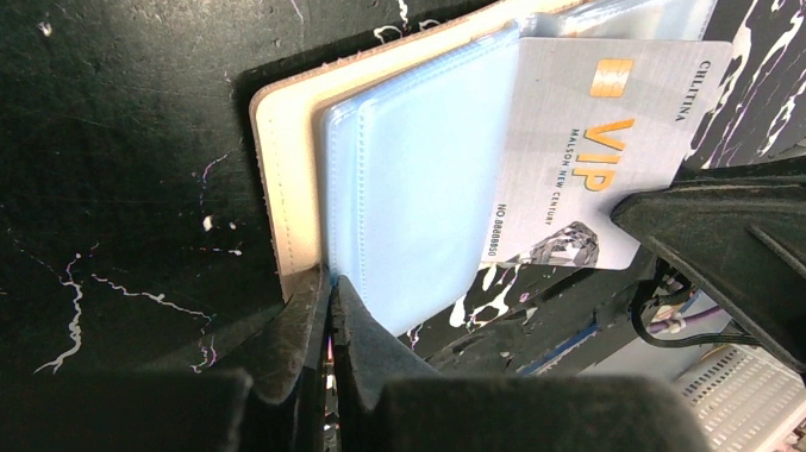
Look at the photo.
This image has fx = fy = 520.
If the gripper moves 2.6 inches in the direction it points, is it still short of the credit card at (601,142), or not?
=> no
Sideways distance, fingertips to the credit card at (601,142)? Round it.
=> 8 centimeters to the right, roughly.
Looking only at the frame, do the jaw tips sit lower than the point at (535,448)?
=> No.
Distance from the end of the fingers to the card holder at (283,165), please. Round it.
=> That's about 5 centimeters.
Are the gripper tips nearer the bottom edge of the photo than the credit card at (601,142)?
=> Yes.
